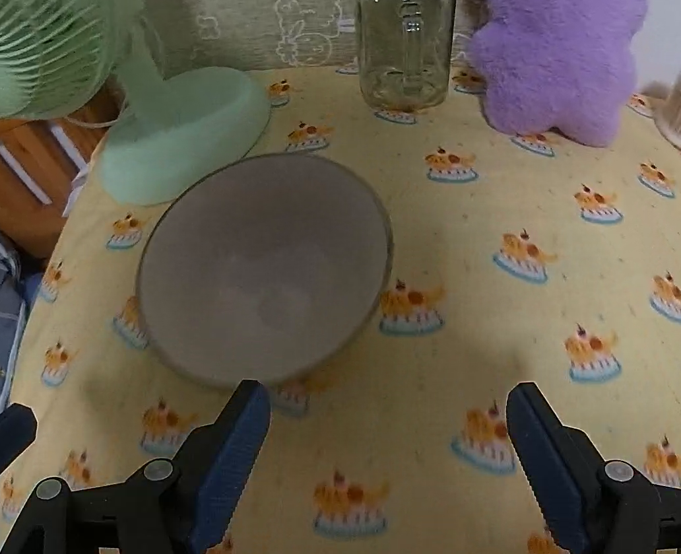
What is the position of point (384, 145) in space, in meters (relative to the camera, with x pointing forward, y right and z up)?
(0.301, 0.032, 0.101)

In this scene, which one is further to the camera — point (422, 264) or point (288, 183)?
point (422, 264)

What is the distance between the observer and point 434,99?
31.0 cm

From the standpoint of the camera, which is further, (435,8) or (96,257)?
(96,257)

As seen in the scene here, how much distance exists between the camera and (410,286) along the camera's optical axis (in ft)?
0.79

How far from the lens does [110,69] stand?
0.19 meters

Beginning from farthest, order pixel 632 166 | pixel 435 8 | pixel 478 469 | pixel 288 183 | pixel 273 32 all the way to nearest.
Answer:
pixel 273 32
pixel 632 166
pixel 435 8
pixel 288 183
pixel 478 469

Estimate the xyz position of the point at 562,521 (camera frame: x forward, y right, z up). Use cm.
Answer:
(6.6, 4.6, -5.3)

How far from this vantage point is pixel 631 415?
0.18m

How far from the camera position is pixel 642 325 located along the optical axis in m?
0.21

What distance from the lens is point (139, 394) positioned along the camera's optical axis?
228 millimetres

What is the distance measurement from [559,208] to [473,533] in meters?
0.22

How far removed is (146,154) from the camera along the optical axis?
30.9 cm

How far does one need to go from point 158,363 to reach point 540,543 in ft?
0.81

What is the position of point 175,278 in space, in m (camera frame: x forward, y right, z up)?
(0.202, -0.087, 0.000)

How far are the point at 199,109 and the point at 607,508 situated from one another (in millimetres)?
374

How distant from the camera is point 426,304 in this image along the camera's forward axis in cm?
23.5

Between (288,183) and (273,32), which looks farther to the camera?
(273,32)

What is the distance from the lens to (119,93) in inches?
16.39

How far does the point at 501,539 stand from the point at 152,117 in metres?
0.39

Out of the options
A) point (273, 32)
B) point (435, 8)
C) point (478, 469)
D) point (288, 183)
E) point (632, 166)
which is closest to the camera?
point (478, 469)

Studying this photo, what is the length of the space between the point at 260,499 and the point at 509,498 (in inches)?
5.20

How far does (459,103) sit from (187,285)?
0.871 ft
